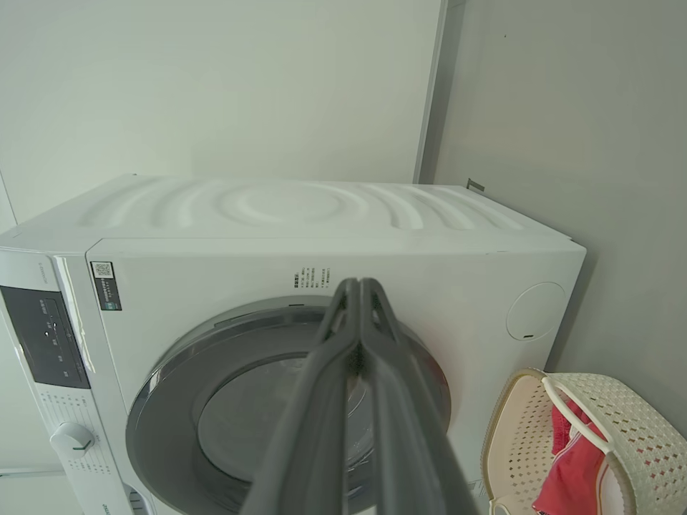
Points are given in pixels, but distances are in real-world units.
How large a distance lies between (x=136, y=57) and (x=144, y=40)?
0.141ft

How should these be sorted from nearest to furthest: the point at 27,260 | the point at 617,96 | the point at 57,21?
1. the point at 27,260
2. the point at 617,96
3. the point at 57,21

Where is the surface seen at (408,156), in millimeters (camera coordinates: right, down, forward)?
(188, -289, 1024)

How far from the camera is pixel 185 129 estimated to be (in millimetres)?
906

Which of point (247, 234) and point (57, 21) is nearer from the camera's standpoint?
point (247, 234)

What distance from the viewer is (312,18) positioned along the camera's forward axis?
34.34 inches

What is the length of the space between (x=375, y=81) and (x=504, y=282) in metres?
0.707

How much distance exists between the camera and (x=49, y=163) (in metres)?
0.880

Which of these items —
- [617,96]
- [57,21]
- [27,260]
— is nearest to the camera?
[27,260]

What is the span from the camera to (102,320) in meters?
0.411

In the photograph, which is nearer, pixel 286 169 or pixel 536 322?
pixel 536 322

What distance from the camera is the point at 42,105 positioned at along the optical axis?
2.736ft

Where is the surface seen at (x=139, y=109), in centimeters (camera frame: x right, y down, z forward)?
(-49.4, -36.0, 87.1)

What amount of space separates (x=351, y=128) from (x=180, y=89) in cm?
43.3

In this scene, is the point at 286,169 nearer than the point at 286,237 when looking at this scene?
No

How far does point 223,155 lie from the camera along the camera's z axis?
945 mm

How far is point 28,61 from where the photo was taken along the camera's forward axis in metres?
0.795

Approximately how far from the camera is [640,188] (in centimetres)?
41.9

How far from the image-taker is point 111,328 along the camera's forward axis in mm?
417

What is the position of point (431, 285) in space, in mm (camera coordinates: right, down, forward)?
(111, 35, 438)

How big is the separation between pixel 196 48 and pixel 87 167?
1.323 feet

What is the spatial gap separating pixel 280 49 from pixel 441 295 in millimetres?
758

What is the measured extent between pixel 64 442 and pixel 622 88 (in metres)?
0.867
